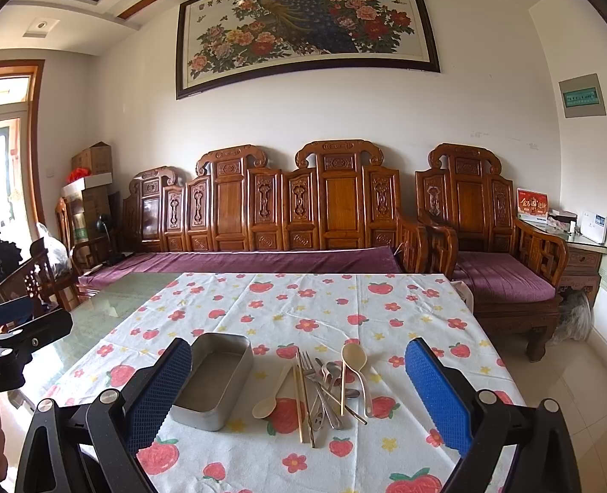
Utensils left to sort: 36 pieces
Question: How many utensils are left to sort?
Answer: There are 36 pieces left to sort.

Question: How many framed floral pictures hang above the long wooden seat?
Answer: Just one.

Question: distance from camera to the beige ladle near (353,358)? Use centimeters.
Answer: 47.4 cm.

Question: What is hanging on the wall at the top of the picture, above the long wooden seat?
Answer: It is a large framed picture of flowers and a bird.

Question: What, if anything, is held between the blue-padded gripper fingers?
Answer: The gripper is not holding anything.

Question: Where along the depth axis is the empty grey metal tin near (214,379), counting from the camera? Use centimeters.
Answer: 44.5 cm.

